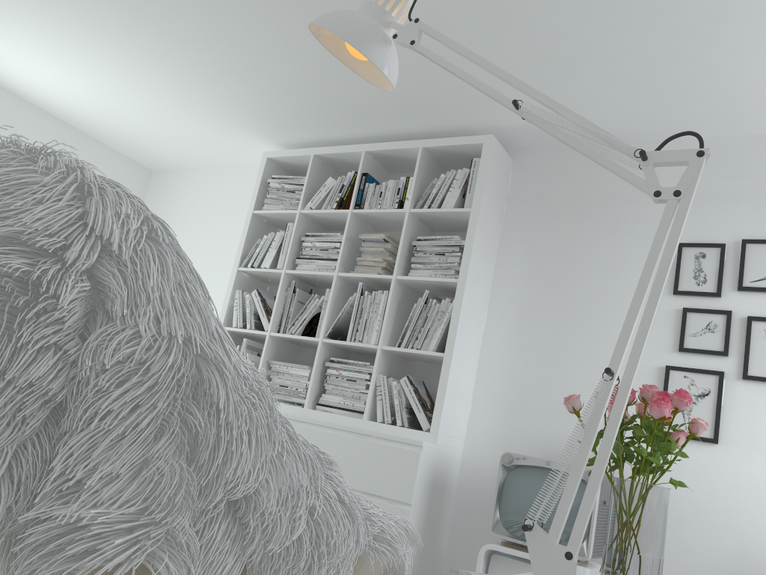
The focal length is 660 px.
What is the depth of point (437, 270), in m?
3.497
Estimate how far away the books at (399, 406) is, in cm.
333.7
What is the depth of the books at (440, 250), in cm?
353.1
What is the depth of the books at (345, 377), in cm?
356.7
